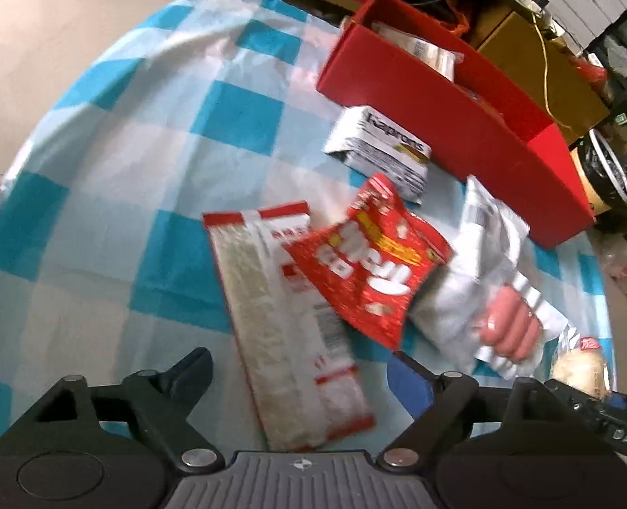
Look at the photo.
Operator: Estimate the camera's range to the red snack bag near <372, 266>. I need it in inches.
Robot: 7.4
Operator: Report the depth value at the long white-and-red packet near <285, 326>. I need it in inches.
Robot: 6.6
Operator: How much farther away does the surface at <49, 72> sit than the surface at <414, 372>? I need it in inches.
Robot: 13.7
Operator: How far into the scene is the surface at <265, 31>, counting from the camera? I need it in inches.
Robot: 10.5
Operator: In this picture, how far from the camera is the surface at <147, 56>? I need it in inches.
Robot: 7.8
